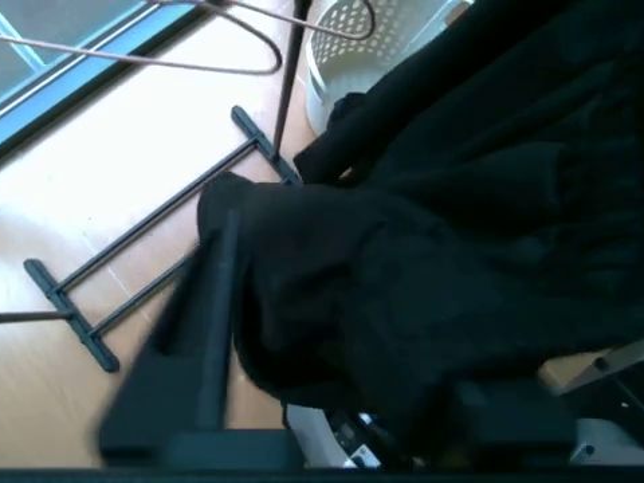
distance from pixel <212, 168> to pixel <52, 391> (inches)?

They're about 30.2 inches apart.

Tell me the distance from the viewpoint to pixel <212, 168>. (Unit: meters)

1.270 meters.

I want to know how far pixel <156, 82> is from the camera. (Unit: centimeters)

I'd say 128.9 centimeters.

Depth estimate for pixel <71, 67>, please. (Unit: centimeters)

118.5 centimeters or so.

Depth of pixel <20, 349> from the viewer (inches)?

Estimated at 44.5 inches.

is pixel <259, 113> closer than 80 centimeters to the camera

no

